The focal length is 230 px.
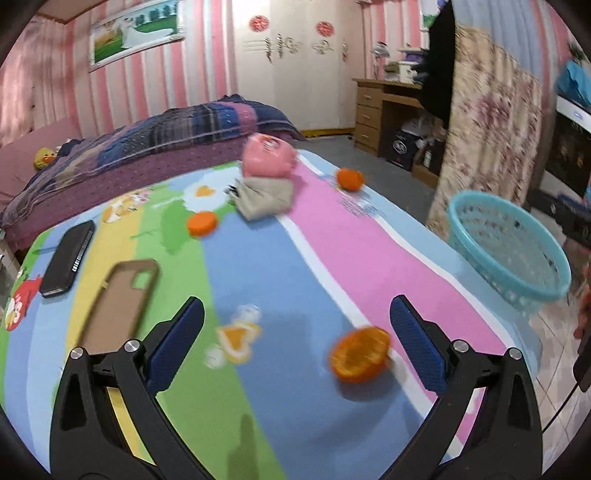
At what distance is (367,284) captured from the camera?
0.20 m

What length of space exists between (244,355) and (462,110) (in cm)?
86.1

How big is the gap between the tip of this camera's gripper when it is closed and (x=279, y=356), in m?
0.06

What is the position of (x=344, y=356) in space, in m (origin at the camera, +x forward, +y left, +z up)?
(0.127, -0.031, -0.076)

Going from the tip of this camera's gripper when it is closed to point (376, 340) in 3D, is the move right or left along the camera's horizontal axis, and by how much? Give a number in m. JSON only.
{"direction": "right", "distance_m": 0.052}

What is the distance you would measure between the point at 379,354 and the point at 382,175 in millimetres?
1698

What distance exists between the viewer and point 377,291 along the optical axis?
188mm

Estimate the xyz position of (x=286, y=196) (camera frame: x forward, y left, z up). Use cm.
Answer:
(29.8, 1.2, 5.0)

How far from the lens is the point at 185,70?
1.99 metres

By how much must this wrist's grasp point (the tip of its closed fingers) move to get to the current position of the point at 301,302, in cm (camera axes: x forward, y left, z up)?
(5.5, -0.6, -2.1)

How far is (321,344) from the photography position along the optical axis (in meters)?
0.15

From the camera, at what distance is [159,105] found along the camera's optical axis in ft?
6.91

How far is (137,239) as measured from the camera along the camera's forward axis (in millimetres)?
257

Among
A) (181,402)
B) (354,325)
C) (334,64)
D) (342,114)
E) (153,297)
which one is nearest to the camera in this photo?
(181,402)

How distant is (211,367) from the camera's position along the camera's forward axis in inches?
5.40

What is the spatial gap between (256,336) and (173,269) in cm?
12.1

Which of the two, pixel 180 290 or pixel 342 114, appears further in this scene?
pixel 342 114

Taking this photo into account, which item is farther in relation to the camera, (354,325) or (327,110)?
(327,110)

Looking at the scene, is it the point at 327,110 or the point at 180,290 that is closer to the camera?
the point at 180,290

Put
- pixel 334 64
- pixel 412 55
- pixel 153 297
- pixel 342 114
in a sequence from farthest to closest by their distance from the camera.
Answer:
1. pixel 342 114
2. pixel 334 64
3. pixel 412 55
4. pixel 153 297

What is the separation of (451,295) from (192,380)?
230 millimetres

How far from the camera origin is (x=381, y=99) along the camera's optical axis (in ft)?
5.31

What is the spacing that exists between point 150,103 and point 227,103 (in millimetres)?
1700

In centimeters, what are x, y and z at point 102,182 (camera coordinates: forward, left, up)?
(78.7, 92.9, 25.1)

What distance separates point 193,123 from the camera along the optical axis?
89.9 cm

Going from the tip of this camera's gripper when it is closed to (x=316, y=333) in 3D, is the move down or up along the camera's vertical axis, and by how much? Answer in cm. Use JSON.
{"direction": "down", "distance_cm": 4.0}

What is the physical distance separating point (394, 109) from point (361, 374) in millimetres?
2132
